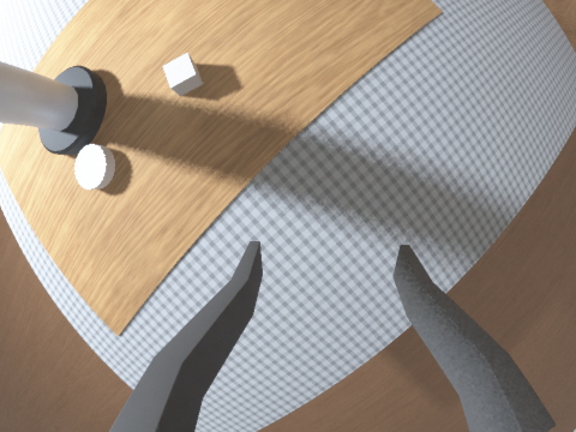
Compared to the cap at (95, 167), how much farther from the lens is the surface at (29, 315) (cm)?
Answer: roughly 73.6 centimetres
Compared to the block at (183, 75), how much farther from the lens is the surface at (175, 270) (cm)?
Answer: roughly 4.3 centimetres
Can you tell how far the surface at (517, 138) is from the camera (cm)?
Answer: roughly 22.1 centimetres
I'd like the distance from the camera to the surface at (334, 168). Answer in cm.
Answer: roughly 22.5 centimetres
